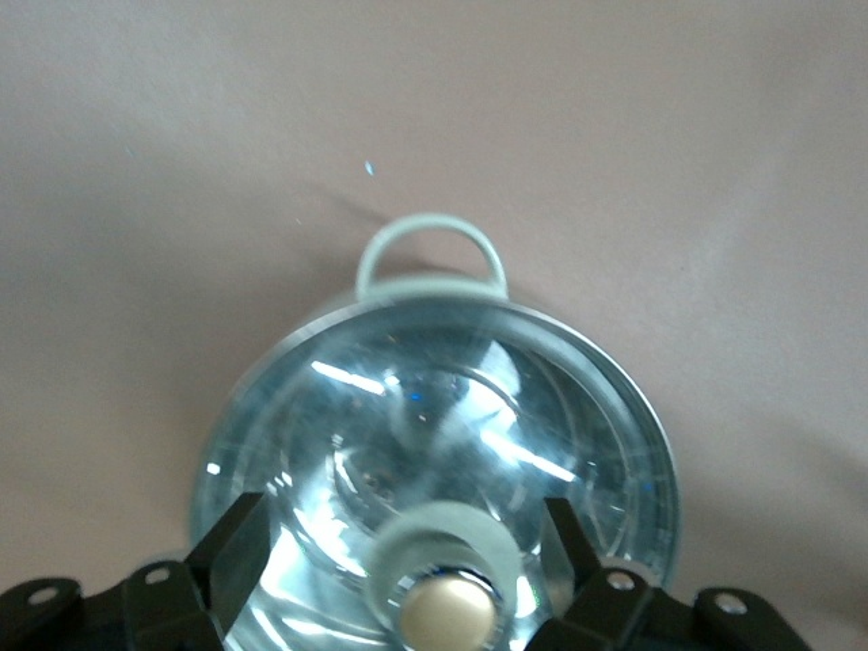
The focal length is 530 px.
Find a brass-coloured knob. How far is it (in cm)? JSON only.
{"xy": [444, 609], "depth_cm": 19.7}
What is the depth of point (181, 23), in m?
0.34
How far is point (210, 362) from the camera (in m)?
0.37
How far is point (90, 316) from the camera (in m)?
0.36
